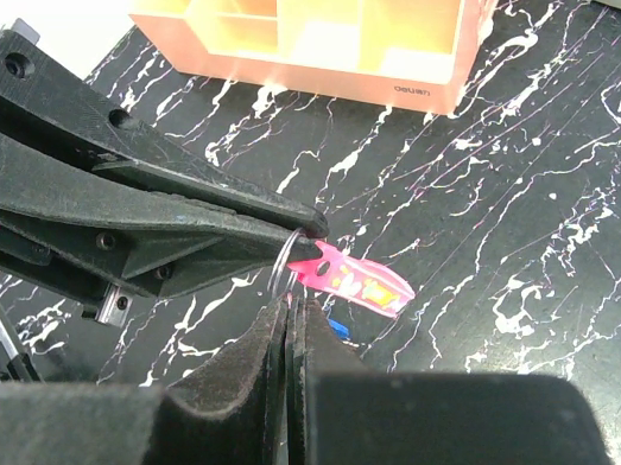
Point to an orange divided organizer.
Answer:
(315,24)

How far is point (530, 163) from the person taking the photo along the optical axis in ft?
1.184

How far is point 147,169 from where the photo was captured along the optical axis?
0.157m

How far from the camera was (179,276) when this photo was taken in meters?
0.200

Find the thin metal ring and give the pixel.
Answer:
(280, 267)

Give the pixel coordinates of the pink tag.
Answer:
[354, 282]

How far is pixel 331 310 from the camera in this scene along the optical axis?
37.1 cm

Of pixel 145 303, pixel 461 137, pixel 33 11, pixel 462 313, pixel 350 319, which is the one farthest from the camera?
pixel 33 11

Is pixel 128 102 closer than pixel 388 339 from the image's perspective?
No

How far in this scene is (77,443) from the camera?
0.031m

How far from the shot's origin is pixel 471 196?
36.7cm

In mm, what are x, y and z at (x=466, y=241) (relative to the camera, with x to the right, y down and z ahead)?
(119, 7, 355)

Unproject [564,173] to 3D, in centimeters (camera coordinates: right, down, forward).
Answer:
(19.1, -4.4, 34.9)

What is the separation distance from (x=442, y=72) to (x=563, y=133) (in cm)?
11.7

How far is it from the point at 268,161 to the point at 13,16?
0.363 m

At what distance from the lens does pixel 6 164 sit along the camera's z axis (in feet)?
0.452

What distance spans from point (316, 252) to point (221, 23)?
14.62 inches

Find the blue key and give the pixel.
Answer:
(340, 326)

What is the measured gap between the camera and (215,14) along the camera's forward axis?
0.457 metres

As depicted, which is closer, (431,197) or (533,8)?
(431,197)

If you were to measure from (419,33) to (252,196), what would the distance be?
31.8 centimetres
